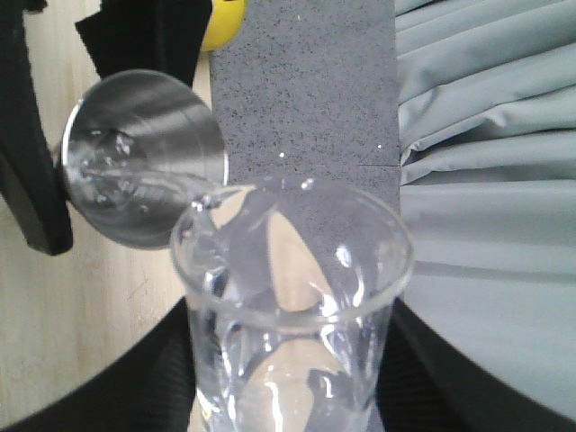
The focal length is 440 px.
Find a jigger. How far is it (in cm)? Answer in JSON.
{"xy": [142, 150], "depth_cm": 13.2}
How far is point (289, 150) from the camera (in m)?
0.456
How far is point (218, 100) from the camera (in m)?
0.391
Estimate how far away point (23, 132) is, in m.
0.105
